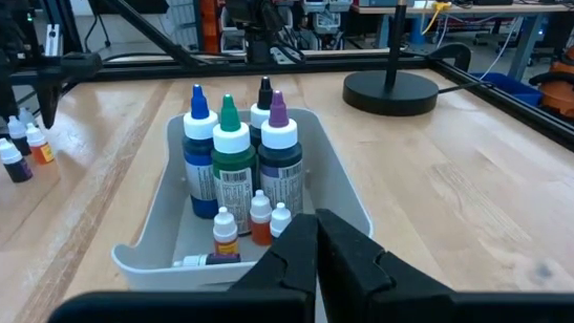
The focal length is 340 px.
Query: Quick check: how far is the point at (423, 67) from the point at (546, 43), in cm? Round it. Reply in plain English.
Result: The point at (423, 67) and the point at (546, 43) are 329 centimetres apart.
Query: The point at (113, 46): less than 600 centimetres from camera?
Result: Yes
Query: Depth comparison between the point at (294, 283) and the point at (546, 43): which is farther? Reply in plain English.
Result: Between the point at (294, 283) and the point at (546, 43), the one lying at greater depth is the point at (546, 43).
